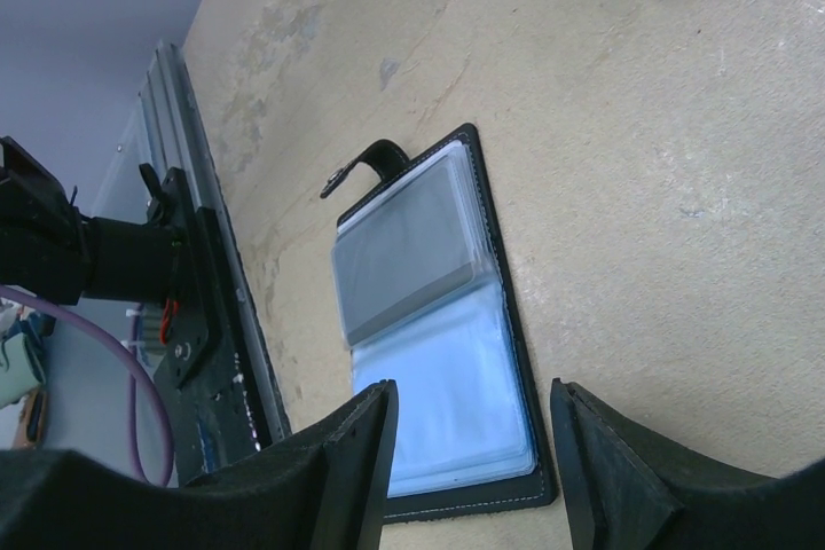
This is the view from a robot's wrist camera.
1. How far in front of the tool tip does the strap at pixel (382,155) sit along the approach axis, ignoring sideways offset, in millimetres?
132
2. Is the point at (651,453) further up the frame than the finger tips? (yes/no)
No
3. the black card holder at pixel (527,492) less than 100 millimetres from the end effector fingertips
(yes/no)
Yes
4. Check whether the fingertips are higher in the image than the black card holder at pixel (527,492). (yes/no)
Yes
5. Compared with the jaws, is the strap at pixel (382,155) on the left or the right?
left
